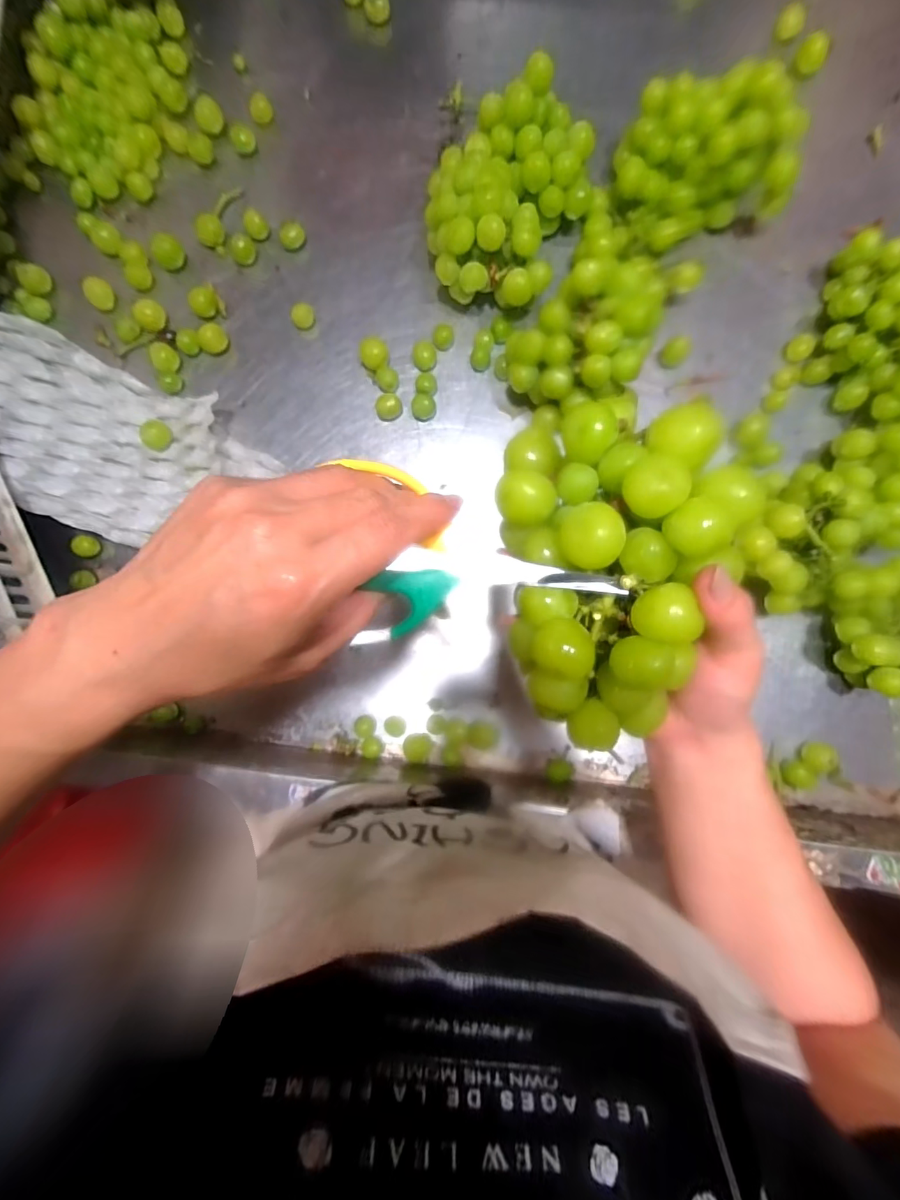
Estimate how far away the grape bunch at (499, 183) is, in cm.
46.8
